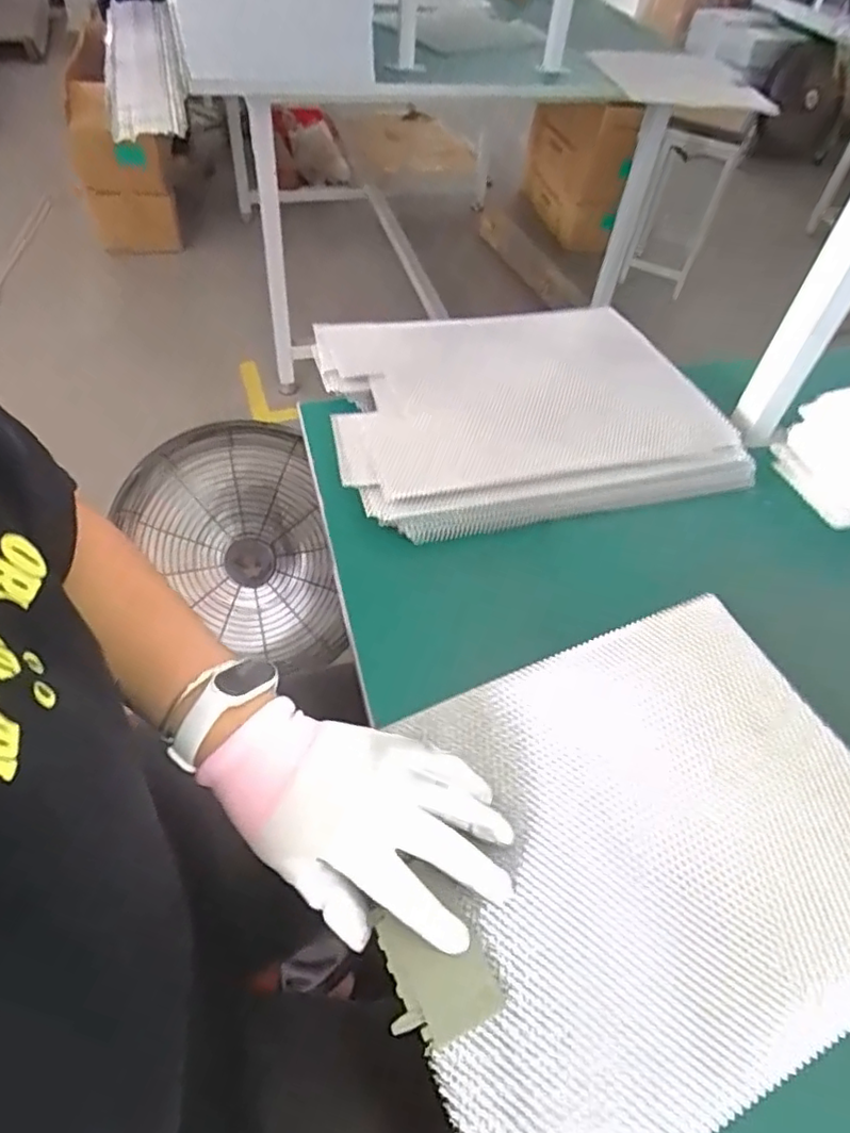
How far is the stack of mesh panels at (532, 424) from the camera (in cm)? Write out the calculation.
Opposite edges: (338, 462), (740, 436)
Real span ≈ 38.7 cm
Span in pixels = √((740 − 338)² + (462 − 436)²) = 403 px
Focal length ≈ 660 px
Distance from the camera = focal length × real span ÷ span in pixels = 660 × 38.7 ÷ 403 = 63.4 cm
